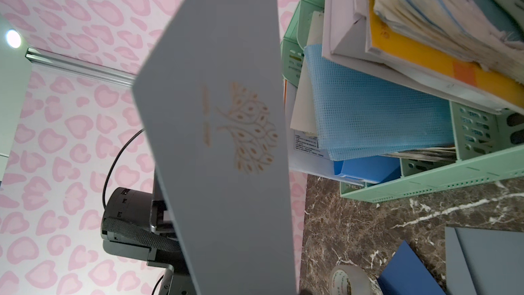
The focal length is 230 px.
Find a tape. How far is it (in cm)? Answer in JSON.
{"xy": [352, 291], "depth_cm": 47.8}
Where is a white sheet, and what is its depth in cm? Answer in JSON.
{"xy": [307, 146], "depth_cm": 40.0}
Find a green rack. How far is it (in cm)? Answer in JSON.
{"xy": [471, 178], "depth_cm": 30.7}
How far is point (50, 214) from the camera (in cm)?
66.9
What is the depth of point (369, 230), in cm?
52.0
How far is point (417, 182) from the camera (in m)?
0.347
